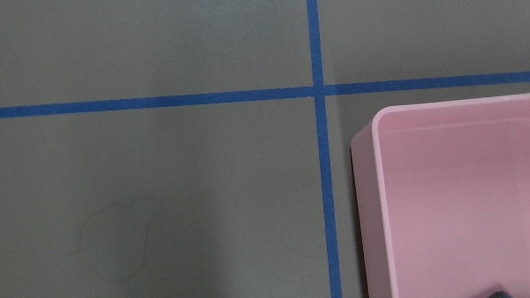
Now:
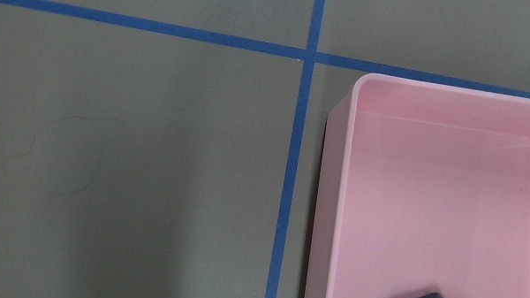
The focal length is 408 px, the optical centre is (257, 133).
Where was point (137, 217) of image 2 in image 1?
[193, 287]
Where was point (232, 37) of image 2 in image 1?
[241, 92]
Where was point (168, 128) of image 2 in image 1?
[202, 194]
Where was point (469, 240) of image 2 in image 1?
[520, 230]
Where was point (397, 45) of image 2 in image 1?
[399, 59]
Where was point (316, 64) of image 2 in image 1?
[327, 97]
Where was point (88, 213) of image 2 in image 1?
[147, 293]
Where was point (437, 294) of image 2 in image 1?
[502, 292]
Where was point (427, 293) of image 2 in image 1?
[492, 293]
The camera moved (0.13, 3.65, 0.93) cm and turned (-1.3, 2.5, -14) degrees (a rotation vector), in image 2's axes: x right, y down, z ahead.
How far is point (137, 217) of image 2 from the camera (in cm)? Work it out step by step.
Same point in image 1: (193, 287)
Lens distortion: small
With the camera's turn undone = (193, 287) rotated by (1.3, -2.5, 14) degrees = (141, 256)
Parallax in y = 256 - 217 = 39 px
Pixels from centre = 256 - 133 = 123 px
Depth = (focal length * move down - pixels from centre * move ahead) / parallax = (408 * 3.65 - 123 * 0.93) / 39 = (1489.2 - 114.39) / 39 = 1374.81 / 39 = 35.3 cm
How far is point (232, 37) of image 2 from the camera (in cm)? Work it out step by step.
Same point in image 1: (241, 92)
Lens distortion: small
With the camera's turn undone = (241, 92) rotated by (1.3, -2.5, 14) degrees = (235, 78)
Parallax in y = 78 - 37 = 41 px
Pixels from centre = 78 - 133 = -55 px
Depth = (focal length * move down - pixels from centre * move ahead) / parallax = (408 * 3.65 - (-55) * 0.93) / 41 = (1489.2 - (-51.15)) / 41 = 1540.35 / 41 = 37.6 cm
